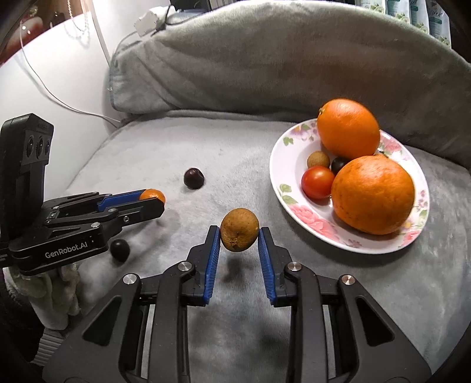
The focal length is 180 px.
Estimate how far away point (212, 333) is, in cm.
10.1
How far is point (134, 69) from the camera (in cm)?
30.2
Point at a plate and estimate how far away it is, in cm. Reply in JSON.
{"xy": [283, 188], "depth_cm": 15.2}
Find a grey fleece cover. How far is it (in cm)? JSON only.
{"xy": [206, 165], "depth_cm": 23.1}
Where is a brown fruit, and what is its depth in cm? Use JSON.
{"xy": [239, 230], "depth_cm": 12.1}
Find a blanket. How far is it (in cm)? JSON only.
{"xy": [147, 153], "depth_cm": 28.4}
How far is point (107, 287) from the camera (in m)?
0.13
